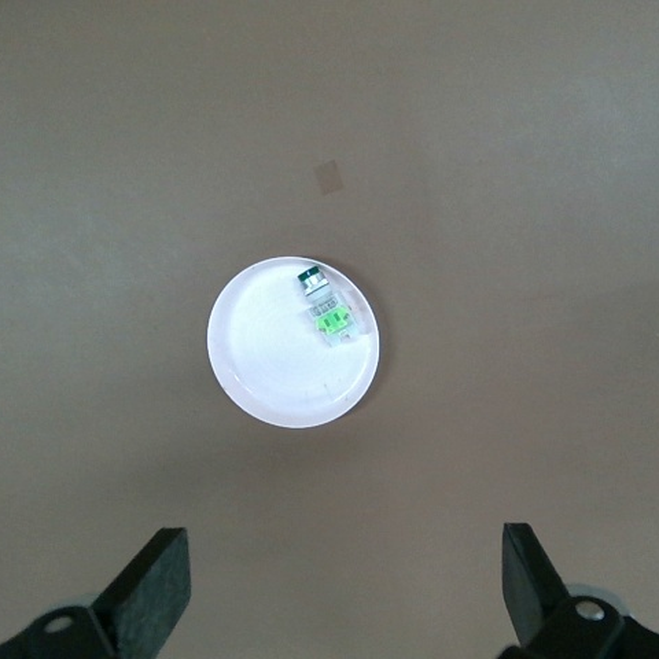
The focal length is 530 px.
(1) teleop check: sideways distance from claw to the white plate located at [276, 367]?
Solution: Left by 0.107 meters.
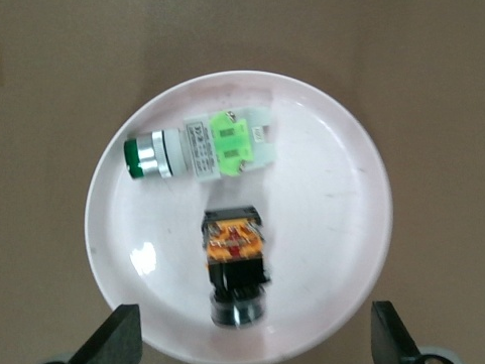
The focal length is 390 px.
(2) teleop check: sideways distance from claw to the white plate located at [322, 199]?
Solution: Right by 0.036 meters.
